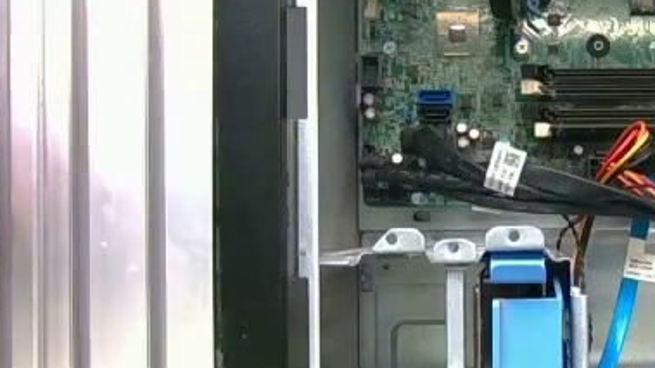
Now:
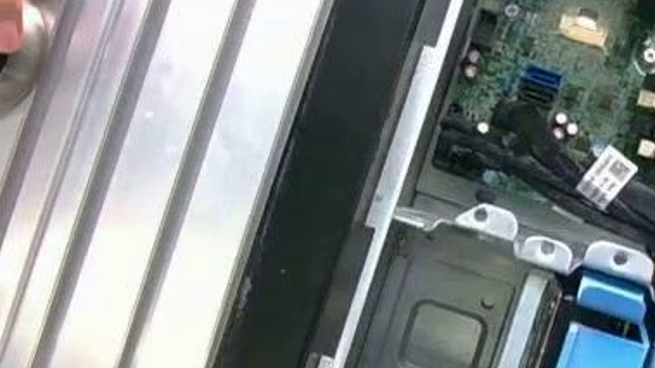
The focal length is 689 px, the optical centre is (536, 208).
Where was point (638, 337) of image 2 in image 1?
[553, 293]
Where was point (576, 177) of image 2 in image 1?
[480, 177]
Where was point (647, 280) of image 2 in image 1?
[542, 246]
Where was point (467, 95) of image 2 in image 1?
[375, 134]
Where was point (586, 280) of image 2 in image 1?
[493, 262]
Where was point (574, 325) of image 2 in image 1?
[496, 301]
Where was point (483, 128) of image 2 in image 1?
[397, 159]
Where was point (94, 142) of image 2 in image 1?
[62, 284]
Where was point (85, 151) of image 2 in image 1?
[57, 294]
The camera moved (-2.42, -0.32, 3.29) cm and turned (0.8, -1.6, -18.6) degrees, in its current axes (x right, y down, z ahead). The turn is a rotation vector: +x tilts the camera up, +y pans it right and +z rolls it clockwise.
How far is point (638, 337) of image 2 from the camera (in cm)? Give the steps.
Match in image 1: (553, 293)
Lens distortion: small
Corrected for the turn = (553, 293) rotated by (-0.8, 1.6, 18.6) degrees = (542, 307)
Shift in x = 542 − 638 = -96 px
Pixels from centre = 542 − 536 = 6 px
Depth = (focal length × move right − pixels from centre × move ahead) / shift = (689 × (-2.42) − 6 × 3.29) / (-96) = (-1667.38 − 19.74) / (-96) = -1687.12 / (-96) = 17.6 cm
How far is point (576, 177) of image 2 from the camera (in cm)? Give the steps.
Match in image 1: (480, 177)
Lens distortion: small
Corrected for the turn = (480, 177) rotated by (-0.8, 1.6, 18.6) degrees = (510, 173)
Shift in x = 510 − 576 = -66 px
Pixels from centre = 510 − 536 = -26 px
Depth = (focal length × move right − pixels from centre × move ahead) / shift = (689 × (-2.42) − (-26) × 3.29) / (-66) = (-1667.38 − (-85.54)) / (-66) = -1581.84 / (-66) = 24.0 cm
